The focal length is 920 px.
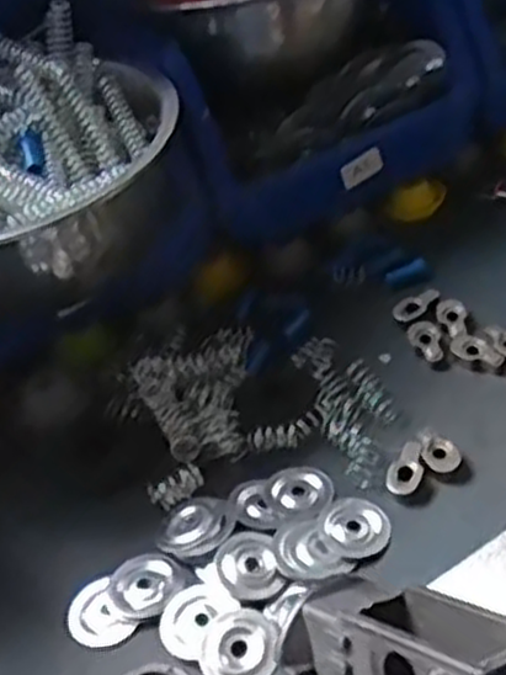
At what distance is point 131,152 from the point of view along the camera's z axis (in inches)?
20.69

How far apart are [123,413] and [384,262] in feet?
0.629

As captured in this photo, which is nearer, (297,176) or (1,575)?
(1,575)

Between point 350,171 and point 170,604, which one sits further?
point 350,171

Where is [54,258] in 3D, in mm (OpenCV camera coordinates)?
(-104, -43, 501)

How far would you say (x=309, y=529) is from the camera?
461 millimetres

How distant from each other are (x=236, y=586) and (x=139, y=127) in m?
0.258

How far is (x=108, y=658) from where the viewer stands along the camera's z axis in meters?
0.438

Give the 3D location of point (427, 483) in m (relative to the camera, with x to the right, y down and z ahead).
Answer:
(0.090, 0.075, 0.471)

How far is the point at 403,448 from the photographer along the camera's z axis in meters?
0.480

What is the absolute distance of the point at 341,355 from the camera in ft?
1.760

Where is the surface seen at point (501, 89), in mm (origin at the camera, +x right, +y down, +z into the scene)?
(167, -167, 597)

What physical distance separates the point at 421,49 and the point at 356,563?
0.328 m

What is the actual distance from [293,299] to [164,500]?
15.8 cm

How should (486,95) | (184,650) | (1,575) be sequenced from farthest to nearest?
(486,95), (1,575), (184,650)

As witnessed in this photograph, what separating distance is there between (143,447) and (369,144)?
0.241 metres

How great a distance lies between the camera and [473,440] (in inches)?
19.04

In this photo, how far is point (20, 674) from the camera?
0.441m

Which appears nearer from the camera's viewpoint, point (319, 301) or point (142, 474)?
point (142, 474)

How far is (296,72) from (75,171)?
0.159 m

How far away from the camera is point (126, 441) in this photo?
0.519 m

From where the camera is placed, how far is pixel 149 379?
0.533 metres

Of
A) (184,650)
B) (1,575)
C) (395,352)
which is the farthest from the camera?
(395,352)
